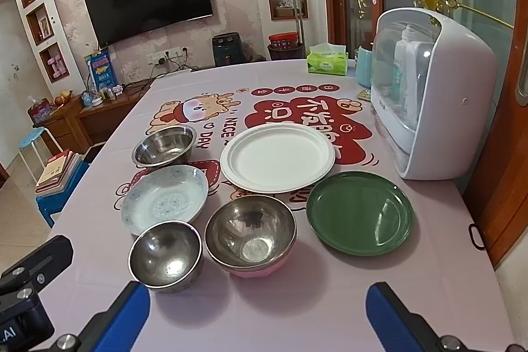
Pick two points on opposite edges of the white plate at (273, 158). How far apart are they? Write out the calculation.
Real span ≈ 22.7 cm
Edges: (220, 163), (334, 152)
Span in pixels = √((334 − 220)² + (163 − 152)²) = 115 px
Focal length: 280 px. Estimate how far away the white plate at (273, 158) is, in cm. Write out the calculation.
Distance = focal length × real span / span in pixels = 280 × 22.7 / 115 = 55.3 cm
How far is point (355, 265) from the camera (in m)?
0.368
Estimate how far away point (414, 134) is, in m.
0.374
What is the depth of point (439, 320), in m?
0.286
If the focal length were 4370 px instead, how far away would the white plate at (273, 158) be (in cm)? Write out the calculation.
Distance = focal length × real span / span in pixels = 4370 × 22.7 / 115 = 862.6 cm
